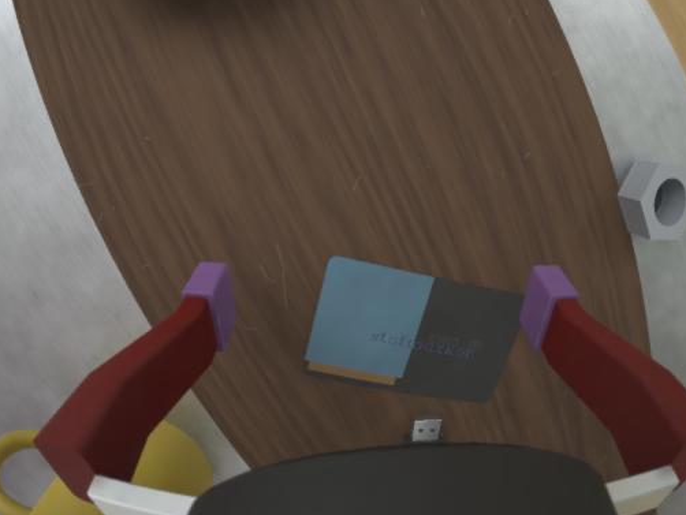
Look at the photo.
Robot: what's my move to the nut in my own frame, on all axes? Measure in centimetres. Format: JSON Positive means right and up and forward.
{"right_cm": 13.2, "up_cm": 2.5, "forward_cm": 2.6}
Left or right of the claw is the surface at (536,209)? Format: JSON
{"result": "right"}
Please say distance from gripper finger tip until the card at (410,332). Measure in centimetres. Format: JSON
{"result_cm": 3.4}
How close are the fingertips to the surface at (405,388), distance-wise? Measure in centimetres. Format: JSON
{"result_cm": 5.6}
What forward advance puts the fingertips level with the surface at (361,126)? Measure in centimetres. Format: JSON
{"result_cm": 3.4}
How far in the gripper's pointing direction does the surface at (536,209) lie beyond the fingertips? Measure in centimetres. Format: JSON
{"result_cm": 2.9}
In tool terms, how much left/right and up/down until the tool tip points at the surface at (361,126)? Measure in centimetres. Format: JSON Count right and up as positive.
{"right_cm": -0.8, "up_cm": 5.0}
